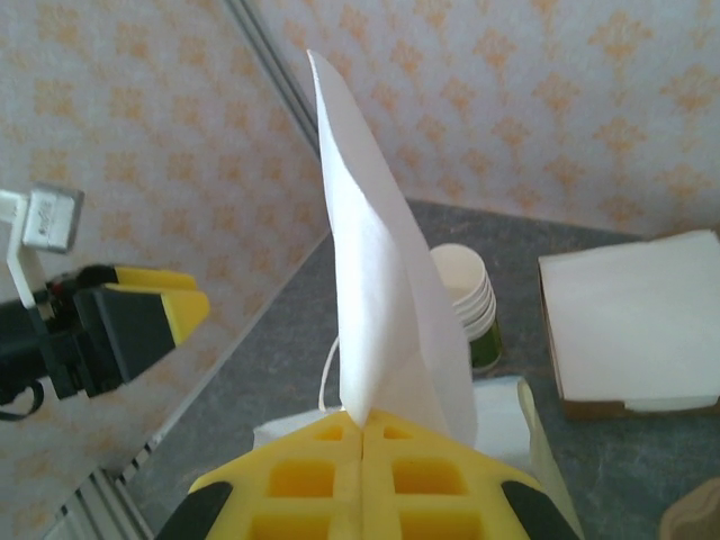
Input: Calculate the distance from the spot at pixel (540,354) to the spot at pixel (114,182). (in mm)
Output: ~673 millimetres
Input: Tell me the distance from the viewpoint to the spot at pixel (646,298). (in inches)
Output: That's 20.0 inches.
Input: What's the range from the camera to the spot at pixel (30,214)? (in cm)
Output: The camera is 26.3 centimetres from the spot at pixel (30,214).
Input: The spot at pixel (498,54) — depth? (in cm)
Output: Maybe 54.9 centimetres.
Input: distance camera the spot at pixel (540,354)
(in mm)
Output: It's about 569 millimetres away.
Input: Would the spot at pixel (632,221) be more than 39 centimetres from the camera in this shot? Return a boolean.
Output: true
